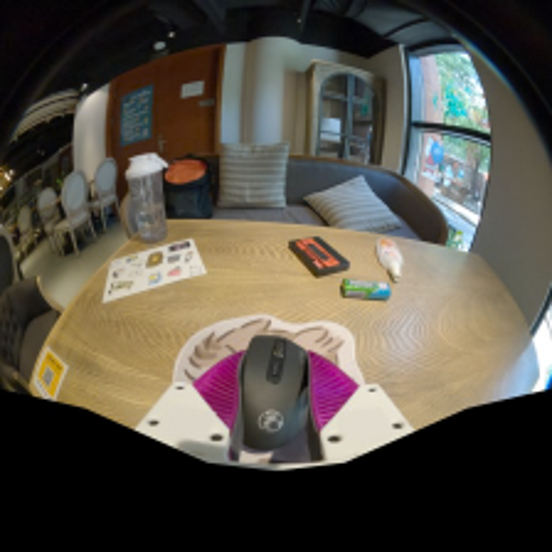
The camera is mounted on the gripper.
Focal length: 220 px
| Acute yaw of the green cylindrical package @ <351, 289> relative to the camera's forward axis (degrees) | 82° |
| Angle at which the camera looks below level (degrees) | 37° |
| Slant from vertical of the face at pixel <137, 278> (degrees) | 90° |
